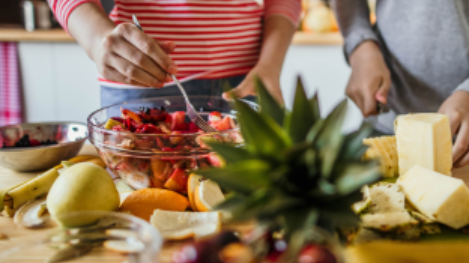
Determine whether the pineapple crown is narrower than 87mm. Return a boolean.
false

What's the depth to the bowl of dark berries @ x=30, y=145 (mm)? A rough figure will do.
819mm

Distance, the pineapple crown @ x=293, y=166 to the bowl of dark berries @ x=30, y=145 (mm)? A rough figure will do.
562mm

